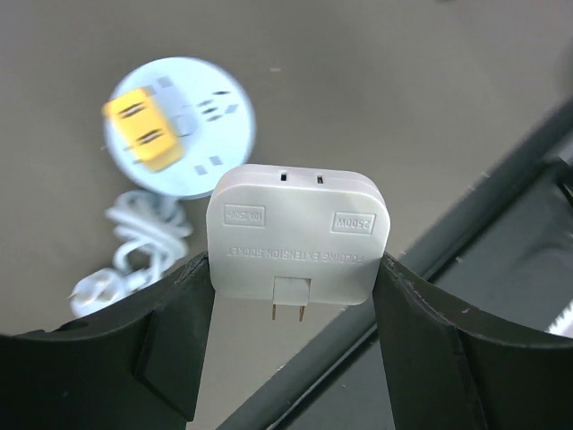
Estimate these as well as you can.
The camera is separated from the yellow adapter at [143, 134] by 200 mm.
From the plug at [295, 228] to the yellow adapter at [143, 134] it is 129 mm.
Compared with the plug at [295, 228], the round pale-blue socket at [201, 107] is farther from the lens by 132 mm.
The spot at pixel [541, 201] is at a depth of 338 mm.
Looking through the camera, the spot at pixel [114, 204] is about 266 mm away.
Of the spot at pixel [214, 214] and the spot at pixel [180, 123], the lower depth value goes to the spot at pixel [214, 214].
